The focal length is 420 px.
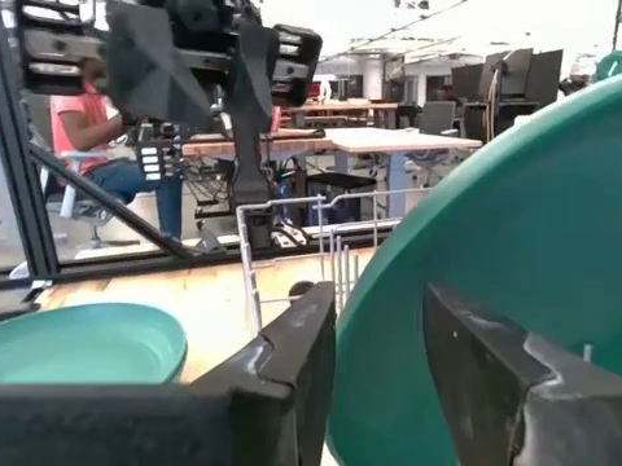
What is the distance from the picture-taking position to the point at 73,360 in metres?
0.451

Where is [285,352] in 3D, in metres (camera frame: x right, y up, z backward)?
(-0.004, -0.019, -0.068)

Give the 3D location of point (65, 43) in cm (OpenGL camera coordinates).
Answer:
(-13.4, 10.3, -23.4)

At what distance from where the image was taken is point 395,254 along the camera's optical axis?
0.108 meters

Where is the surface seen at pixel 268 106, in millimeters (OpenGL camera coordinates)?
(-24, 72, -241)

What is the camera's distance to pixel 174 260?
74.6 cm

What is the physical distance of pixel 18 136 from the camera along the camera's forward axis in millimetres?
638

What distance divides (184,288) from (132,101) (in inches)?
17.60

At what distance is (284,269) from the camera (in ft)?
2.338

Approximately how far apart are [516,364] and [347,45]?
5319mm

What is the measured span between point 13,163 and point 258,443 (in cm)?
75.0

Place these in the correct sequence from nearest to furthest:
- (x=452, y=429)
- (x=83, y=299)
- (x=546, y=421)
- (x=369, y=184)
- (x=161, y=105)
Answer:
1. (x=546, y=421)
2. (x=452, y=429)
3. (x=161, y=105)
4. (x=83, y=299)
5. (x=369, y=184)

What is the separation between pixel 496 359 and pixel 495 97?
4421 millimetres

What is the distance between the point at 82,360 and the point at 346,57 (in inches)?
198.08

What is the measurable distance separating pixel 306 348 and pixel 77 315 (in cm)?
51.5

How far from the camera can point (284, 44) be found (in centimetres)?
29.8

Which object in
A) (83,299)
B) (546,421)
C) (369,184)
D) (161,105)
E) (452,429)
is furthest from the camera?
(369,184)

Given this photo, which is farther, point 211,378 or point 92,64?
point 92,64

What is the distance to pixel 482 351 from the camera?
2.67 inches

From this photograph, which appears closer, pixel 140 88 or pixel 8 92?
pixel 140 88

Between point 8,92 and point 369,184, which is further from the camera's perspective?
point 369,184

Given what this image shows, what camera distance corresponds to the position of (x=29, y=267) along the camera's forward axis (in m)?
0.690

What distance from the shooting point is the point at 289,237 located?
801 millimetres
